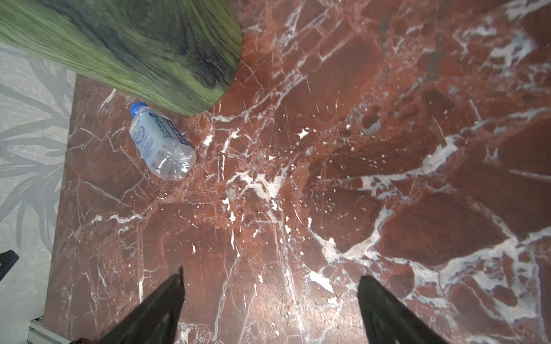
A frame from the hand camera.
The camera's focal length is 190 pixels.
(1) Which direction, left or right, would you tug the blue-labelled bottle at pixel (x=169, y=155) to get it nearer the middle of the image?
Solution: right
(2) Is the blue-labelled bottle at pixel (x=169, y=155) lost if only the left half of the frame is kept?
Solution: no
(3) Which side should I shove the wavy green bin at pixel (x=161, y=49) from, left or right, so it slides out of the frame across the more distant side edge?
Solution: left
